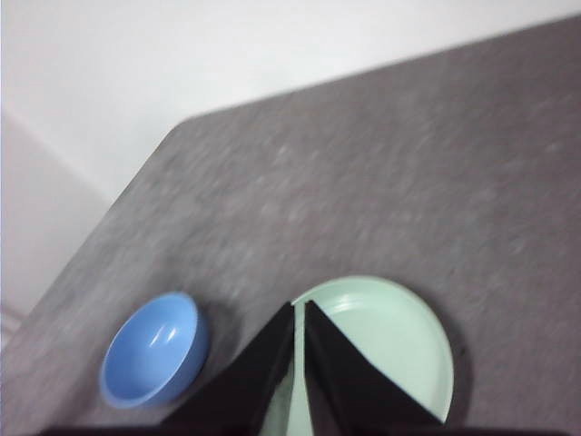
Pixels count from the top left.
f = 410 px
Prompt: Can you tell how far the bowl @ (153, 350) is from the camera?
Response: About 20.3 inches.

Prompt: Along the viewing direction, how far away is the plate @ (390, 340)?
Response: Estimated at 15.2 inches.

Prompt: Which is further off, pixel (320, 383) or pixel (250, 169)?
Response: Pixel (250, 169) is deeper.

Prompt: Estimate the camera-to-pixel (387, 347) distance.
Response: It's 15.1 inches away.

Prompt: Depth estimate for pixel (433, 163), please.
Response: 20.4 inches, roughly.

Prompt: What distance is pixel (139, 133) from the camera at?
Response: That's 44.8 inches.

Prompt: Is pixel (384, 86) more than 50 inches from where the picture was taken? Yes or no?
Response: No.

